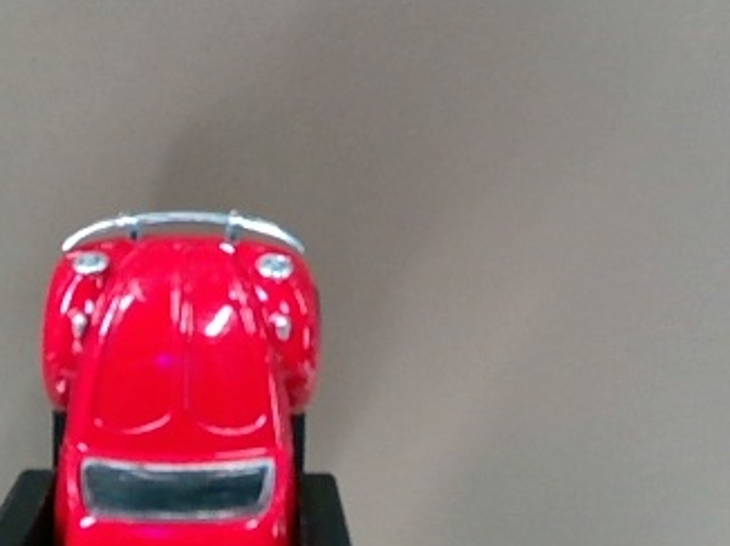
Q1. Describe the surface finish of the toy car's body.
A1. Smooth and glossy

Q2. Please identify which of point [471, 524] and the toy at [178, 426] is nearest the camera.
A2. toy at [178, 426]

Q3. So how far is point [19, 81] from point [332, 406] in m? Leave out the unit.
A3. 0.122

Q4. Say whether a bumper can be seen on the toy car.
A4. Yes, it can.

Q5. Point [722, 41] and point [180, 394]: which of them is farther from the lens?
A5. point [722, 41]

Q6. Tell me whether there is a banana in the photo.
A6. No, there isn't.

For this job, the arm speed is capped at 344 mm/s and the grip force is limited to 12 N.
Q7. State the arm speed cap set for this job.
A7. 344 mm/s

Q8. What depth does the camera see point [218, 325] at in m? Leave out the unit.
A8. 0.131

